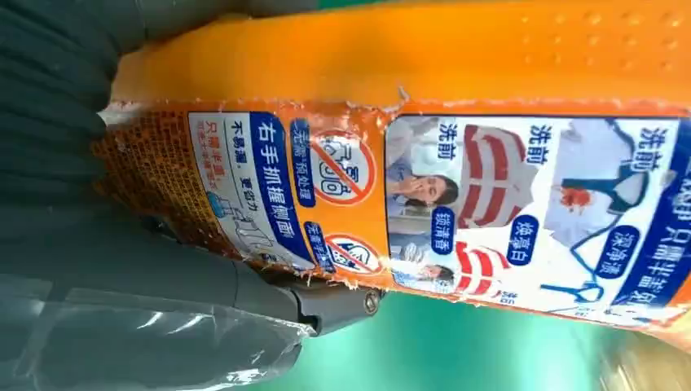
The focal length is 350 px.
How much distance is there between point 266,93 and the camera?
3.21 inches
